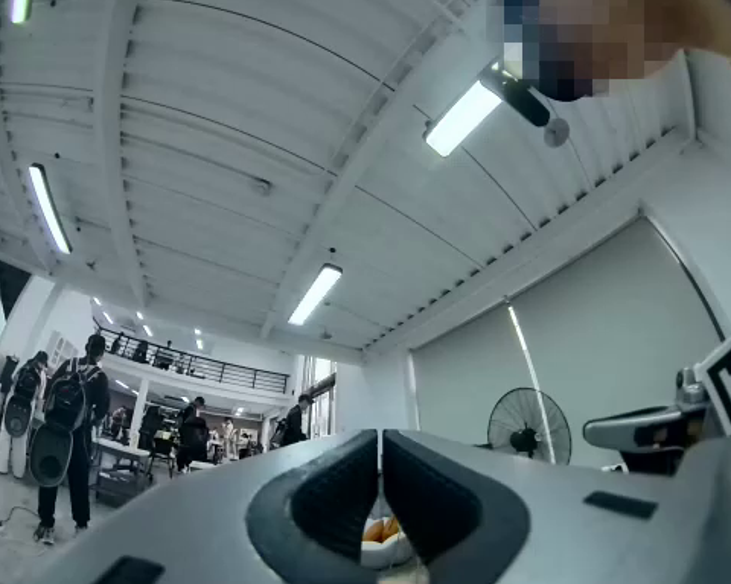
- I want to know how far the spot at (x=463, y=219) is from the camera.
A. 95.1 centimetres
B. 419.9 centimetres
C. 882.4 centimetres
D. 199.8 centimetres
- D. 199.8 centimetres
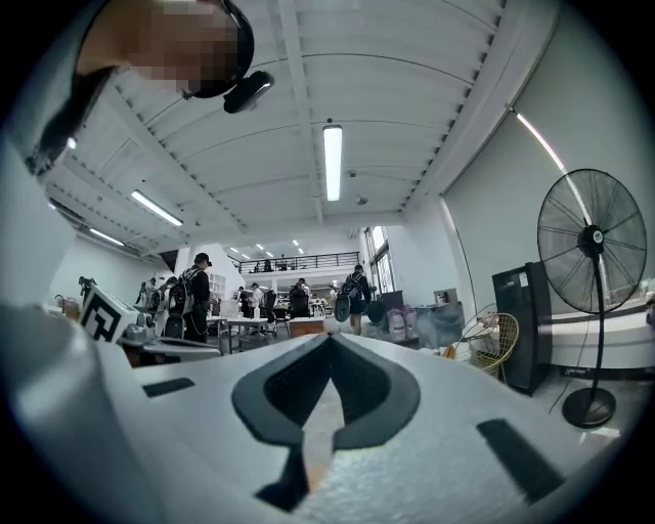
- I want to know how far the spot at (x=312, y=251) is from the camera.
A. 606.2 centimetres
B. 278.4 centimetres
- A. 606.2 centimetres
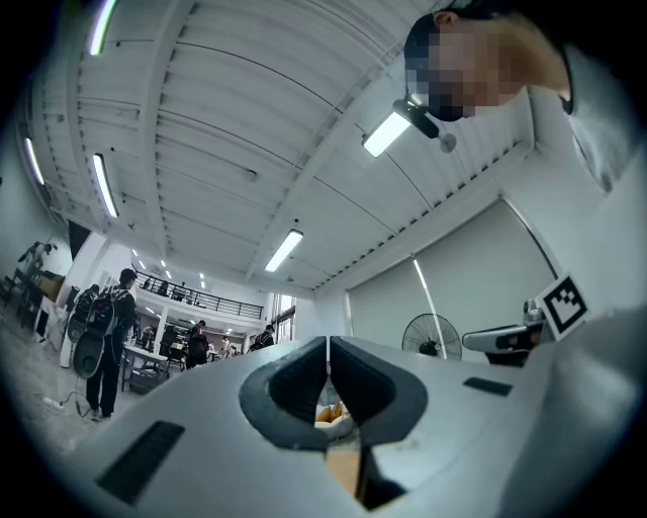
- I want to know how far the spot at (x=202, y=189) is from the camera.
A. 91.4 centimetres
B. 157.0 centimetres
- B. 157.0 centimetres
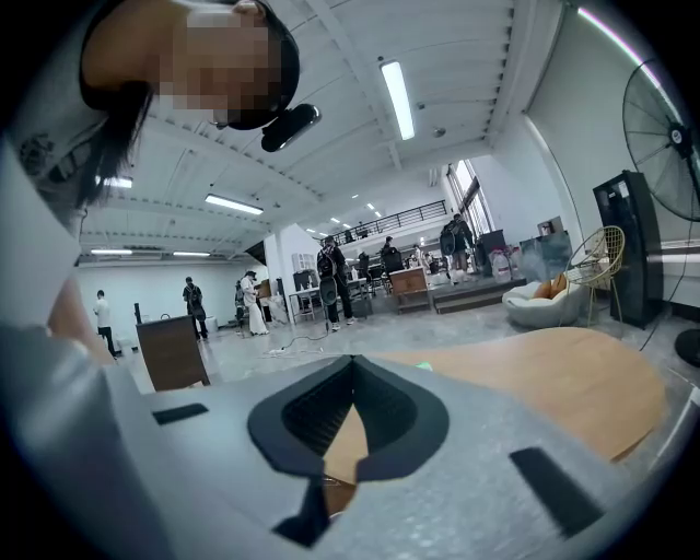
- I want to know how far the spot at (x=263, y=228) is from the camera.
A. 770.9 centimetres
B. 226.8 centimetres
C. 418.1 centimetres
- C. 418.1 centimetres
